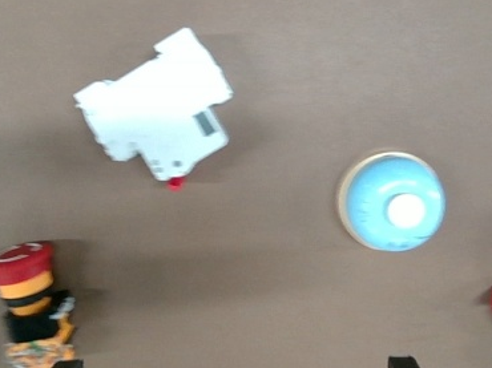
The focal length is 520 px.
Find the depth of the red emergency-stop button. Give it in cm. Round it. 30 centimetres
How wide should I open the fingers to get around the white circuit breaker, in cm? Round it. 8 centimetres
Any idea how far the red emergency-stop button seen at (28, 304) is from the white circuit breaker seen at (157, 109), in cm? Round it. 14 centimetres
